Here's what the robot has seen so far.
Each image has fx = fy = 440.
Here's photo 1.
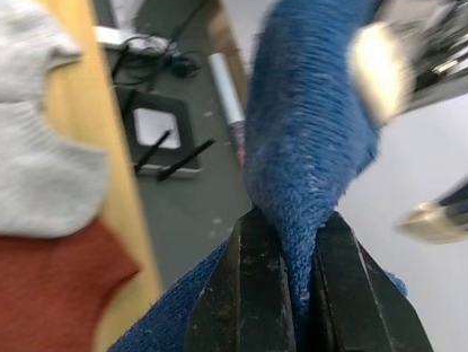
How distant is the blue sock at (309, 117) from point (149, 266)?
0.218 m.
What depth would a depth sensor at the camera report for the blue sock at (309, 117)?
0.081 m.
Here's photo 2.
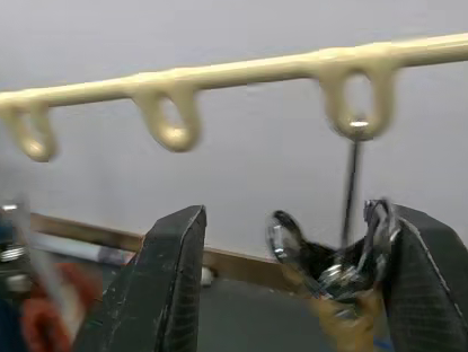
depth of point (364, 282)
0.092 m.
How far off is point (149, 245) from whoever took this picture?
0.082 m.
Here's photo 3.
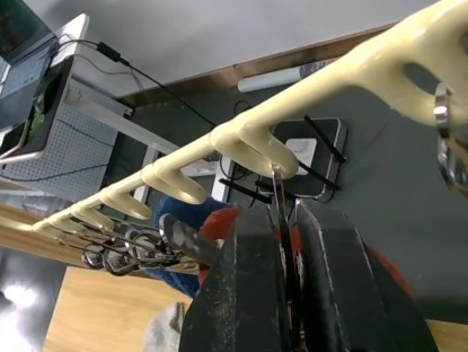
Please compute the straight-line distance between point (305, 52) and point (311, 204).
1.318 m.
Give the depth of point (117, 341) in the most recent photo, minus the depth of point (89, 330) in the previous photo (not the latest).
0.469 m.
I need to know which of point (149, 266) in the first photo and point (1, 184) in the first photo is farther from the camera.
Point (149, 266) in the first photo.
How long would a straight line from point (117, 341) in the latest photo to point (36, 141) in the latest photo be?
0.682 m.
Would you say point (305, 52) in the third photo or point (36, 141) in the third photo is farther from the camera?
Point (305, 52) in the third photo.
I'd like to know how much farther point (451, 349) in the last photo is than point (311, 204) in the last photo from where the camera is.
0.188 m.
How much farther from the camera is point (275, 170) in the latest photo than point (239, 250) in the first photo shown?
0.032 m.
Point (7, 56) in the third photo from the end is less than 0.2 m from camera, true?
No.
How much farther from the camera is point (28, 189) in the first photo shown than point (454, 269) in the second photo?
0.175 m.
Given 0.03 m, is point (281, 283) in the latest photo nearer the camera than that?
No.
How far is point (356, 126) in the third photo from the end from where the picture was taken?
0.084 m.
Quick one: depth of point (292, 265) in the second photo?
0.102 m.
